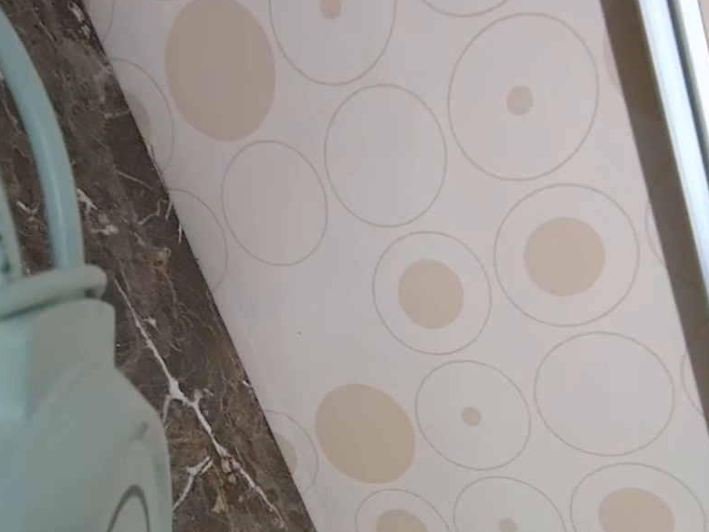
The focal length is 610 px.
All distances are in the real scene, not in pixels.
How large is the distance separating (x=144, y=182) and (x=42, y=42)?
0.402 feet

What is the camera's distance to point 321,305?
566mm

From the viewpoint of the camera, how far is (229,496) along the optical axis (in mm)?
537

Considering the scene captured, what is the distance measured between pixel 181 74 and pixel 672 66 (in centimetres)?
37.9

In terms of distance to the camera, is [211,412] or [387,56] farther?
[211,412]

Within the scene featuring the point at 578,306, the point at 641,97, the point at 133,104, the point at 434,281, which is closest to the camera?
the point at 641,97

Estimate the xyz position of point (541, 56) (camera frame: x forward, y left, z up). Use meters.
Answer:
(0.444, -0.128, 0.131)

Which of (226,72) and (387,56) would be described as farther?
(226,72)

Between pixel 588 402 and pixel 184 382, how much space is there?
1.123ft

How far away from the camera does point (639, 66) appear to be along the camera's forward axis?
42.1 centimetres

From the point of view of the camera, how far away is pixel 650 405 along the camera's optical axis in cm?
47.7

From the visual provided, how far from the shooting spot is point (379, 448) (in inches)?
23.09

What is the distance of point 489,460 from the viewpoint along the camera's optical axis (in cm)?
54.6

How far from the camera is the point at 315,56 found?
50.5cm

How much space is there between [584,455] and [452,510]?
14.0 centimetres

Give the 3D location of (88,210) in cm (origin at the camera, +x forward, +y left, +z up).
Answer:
(49.3, 21.1, 3.9)

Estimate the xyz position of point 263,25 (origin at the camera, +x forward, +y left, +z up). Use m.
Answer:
(0.514, 0.073, 0.175)

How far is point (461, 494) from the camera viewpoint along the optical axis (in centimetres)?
56.6

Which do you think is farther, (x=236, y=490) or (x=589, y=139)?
(x=236, y=490)

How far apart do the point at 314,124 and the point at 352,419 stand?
0.259 meters

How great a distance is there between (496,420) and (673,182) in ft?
0.741

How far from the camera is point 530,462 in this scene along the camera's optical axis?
530 mm

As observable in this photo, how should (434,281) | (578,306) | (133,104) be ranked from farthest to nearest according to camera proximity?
(133,104), (434,281), (578,306)
